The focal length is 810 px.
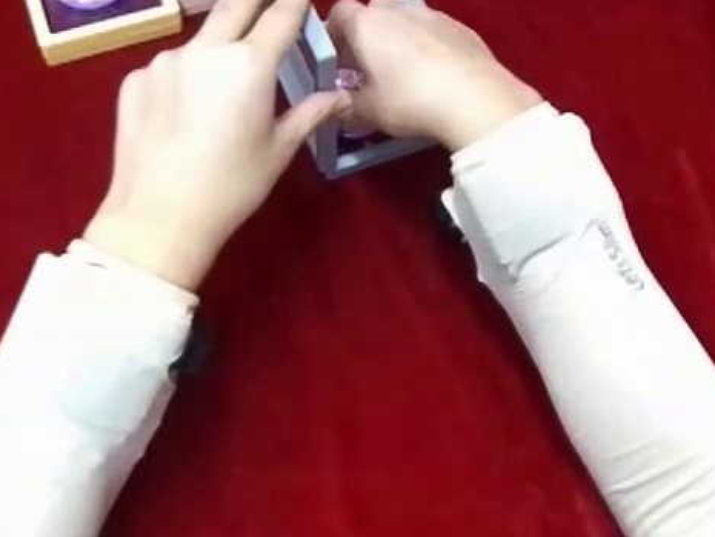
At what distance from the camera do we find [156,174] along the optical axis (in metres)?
0.339

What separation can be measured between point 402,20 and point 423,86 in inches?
1.98

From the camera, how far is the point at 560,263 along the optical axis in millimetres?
372

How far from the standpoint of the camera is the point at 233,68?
33.7 cm

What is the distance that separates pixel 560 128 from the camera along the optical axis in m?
0.379

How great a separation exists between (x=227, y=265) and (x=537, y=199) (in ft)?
0.572

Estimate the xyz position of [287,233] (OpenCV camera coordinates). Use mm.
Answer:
(-40, -21, 462)

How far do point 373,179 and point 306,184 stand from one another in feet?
0.135

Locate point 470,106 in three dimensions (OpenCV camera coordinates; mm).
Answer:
(53, -77, 380)

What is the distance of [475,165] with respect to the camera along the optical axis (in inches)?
14.84

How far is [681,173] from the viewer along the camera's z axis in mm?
499

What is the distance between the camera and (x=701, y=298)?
1.526ft

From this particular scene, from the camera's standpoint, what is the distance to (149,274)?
326mm

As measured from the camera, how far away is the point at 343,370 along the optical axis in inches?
16.89

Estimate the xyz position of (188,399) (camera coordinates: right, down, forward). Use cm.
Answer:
(-8.6, 6.6, 41.5)
